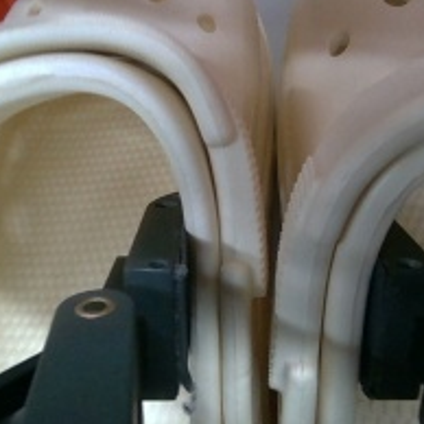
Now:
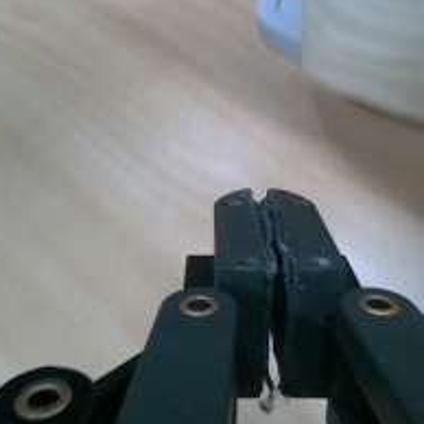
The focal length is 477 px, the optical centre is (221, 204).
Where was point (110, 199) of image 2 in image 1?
out of view
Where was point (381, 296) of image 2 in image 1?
on the gripper
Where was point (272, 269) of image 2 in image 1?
on the gripper
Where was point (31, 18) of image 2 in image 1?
out of view
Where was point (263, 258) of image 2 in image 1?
on the gripper
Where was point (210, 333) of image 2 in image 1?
on the gripper
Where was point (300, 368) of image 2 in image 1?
on the gripper
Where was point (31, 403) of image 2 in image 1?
on the gripper
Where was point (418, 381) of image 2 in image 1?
on the gripper
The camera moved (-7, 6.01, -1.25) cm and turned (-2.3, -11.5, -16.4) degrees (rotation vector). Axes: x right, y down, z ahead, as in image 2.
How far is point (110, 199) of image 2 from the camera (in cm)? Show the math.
In image 1: out of view, so can't triangulate
Depth: about 20.2 cm
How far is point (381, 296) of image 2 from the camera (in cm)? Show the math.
In image 1: it moves with the camera, so can't triangulate
Depth: about 7.5 cm
